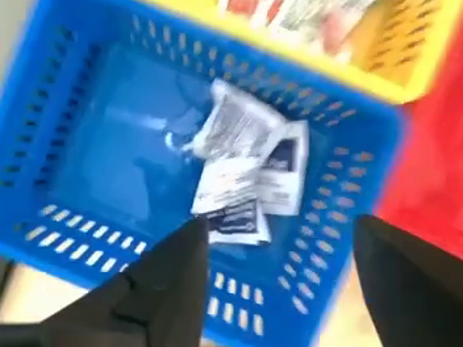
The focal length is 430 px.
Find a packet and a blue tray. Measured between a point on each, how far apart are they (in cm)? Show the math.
Packet: at (283, 168), depth ≈ 20.8 cm
Blue tray: at (82, 179), depth ≈ 21.3 cm
Offset across the image ≈ 10.0 cm
Depth offset = 21.3 − 20.8 = 0.5 cm
Distance = √(offset across the image² + depth offset²) = √(10.0² + 0.5²) = 10.0 cm
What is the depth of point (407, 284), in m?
0.077
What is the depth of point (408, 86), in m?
0.161
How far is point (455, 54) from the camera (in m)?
0.159
